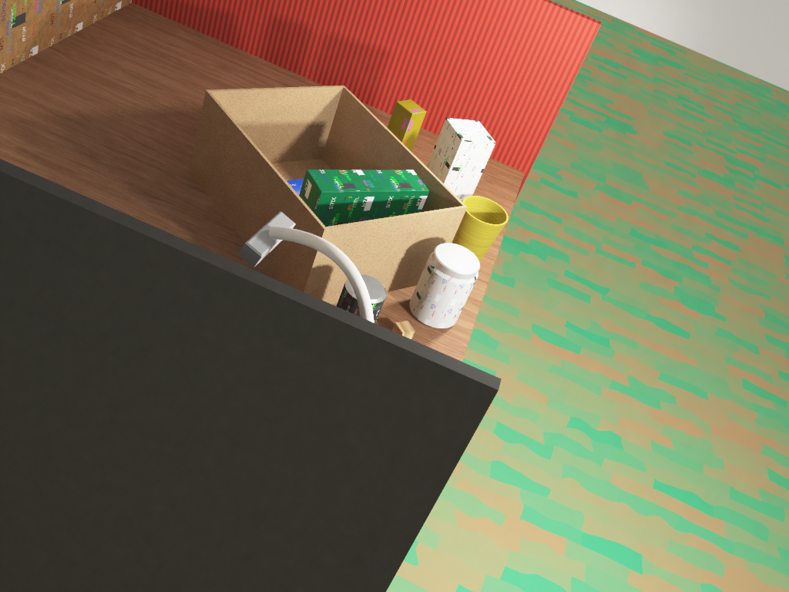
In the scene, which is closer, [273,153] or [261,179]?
[261,179]

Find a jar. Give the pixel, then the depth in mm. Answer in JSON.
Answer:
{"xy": [444, 285], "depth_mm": 1443}

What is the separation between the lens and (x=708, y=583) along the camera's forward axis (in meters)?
2.166

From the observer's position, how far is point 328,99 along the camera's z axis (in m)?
1.710

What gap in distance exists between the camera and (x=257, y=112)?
1.628 meters

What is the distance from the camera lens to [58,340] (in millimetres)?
1090

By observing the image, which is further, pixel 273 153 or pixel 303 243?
pixel 273 153

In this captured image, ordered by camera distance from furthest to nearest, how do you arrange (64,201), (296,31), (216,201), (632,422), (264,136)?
(632,422) > (296,31) > (264,136) > (216,201) > (64,201)

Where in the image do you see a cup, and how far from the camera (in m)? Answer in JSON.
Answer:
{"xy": [479, 230], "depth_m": 1.624}

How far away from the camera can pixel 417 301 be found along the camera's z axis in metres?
1.493

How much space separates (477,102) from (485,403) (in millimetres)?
1174

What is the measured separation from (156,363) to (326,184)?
479mm

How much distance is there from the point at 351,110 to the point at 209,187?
0.322m

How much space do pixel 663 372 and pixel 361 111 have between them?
155.8 centimetres

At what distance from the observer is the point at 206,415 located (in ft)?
3.589

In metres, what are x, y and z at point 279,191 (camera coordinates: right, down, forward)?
(-0.184, -0.167, 1.404)

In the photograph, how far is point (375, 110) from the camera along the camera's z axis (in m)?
2.058

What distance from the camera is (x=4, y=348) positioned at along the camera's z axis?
3.691ft

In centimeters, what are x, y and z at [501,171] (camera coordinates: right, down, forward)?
(24.8, -28.7, 202.6)
